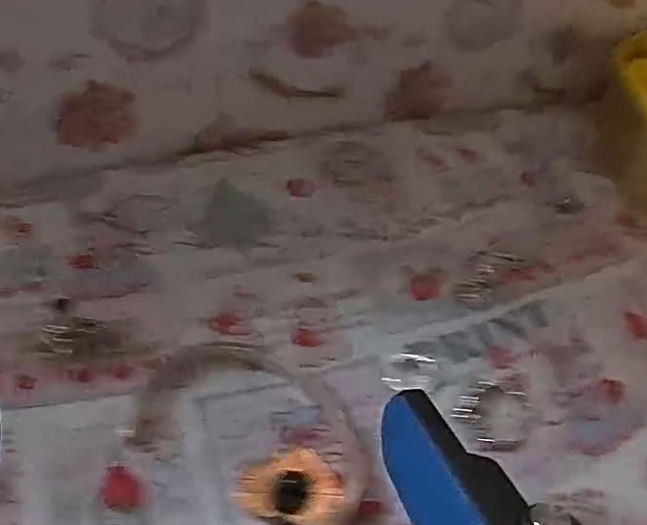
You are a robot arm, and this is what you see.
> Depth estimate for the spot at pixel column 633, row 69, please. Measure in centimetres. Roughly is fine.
Around 26 centimetres.
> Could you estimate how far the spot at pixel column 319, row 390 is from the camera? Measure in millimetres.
The depth is 162 millimetres.
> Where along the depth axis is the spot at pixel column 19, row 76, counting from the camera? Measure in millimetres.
I'd estimate 162 millimetres.
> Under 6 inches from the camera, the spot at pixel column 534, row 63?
No
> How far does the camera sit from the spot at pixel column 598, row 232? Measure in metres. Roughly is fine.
Looks like 0.22 metres.
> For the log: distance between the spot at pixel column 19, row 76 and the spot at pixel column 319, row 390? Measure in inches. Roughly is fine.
That's roughly 5 inches.
